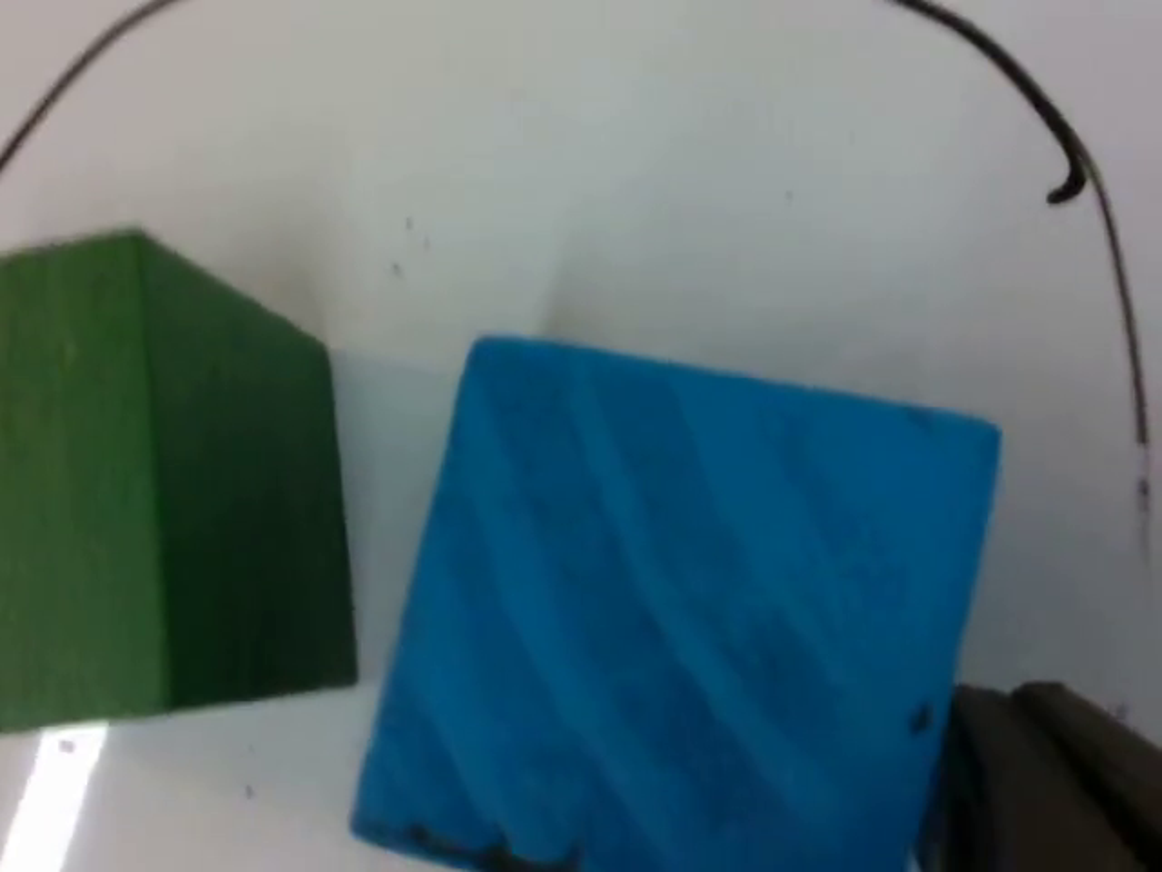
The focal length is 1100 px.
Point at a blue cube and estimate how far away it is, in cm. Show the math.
Pixel: (672, 620)
Edge pixels: (411, 587), (952, 683)
Span in the image = √((952 − 411)² + (683 − 587)²) = 549 px
Real span ≈ 4.9 cm
Distance = focal length × real span / span in the image = 1100 × 4.9 / 549 = 9.8 cm
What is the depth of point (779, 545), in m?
0.099
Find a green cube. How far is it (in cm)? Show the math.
Pixel: (164, 471)
Edge pixels: (151, 238), (179, 708)
Span in the image = √((179 − 151)² + (708 − 238)²) = 471 px
Real span ≈ 4.8 cm
Distance = focal length × real span / span in the image = 1100 × 4.8 / 471 = 11.2 cm
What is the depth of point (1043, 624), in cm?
14.5
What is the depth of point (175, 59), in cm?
17.4
